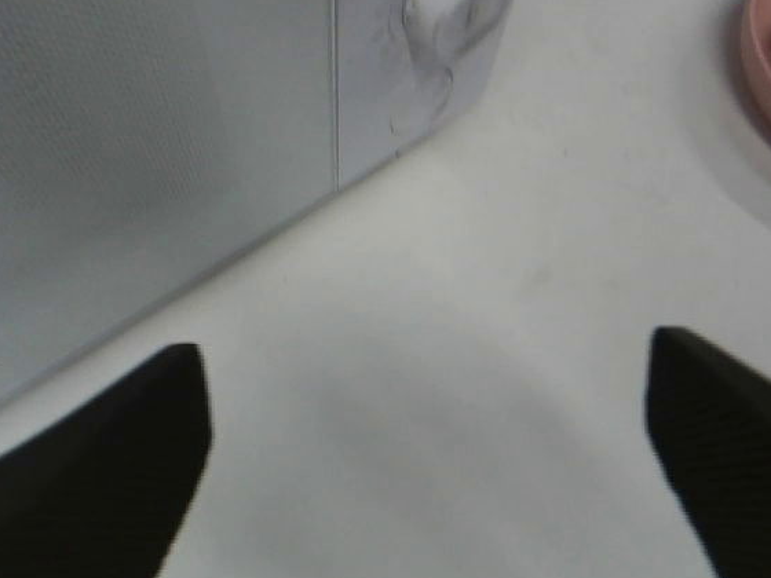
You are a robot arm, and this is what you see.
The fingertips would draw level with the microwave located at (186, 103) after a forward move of 0.095 m.
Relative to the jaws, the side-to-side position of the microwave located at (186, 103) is 0.067 m left.
